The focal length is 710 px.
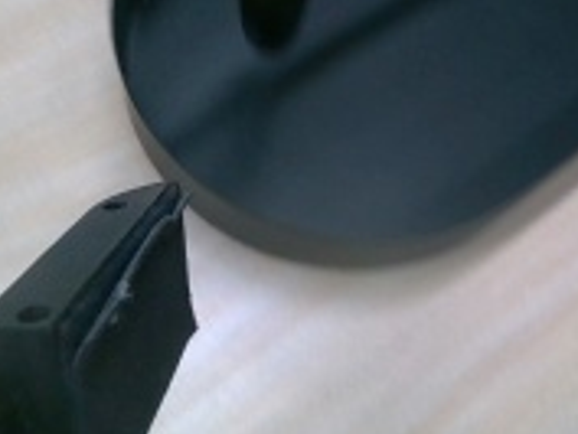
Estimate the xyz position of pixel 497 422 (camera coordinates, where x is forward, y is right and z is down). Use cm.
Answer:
(20.8, 6.2, 6.1)

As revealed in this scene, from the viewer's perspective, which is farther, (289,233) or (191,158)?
(191,158)

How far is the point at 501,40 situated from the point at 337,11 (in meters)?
0.06

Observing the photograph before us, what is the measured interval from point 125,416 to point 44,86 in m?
0.17

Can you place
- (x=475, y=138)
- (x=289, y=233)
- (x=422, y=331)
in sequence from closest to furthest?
(x=289, y=233) → (x=422, y=331) → (x=475, y=138)

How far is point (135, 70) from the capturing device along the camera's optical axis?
23.7cm

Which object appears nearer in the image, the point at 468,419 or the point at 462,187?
the point at 468,419

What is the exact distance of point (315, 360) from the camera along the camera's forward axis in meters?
0.21

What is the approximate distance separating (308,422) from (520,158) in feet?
0.37

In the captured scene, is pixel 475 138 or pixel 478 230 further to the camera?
pixel 475 138

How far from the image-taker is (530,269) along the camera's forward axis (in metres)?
0.23

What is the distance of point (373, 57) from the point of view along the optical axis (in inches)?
9.75

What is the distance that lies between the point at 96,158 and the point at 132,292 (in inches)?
5.96

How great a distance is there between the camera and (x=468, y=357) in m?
0.21

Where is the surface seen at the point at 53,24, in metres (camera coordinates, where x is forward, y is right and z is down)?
(0.242, -0.078, -0.064)

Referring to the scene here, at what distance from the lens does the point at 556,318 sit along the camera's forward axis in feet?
0.72

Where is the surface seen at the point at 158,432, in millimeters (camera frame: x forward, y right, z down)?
(201, -35, 59)

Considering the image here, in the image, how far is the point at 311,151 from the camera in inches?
9.20

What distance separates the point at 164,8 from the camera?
0.808 ft

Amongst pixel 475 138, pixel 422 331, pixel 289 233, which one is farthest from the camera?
pixel 475 138

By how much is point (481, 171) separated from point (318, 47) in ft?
0.23

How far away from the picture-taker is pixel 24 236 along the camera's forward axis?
216 mm
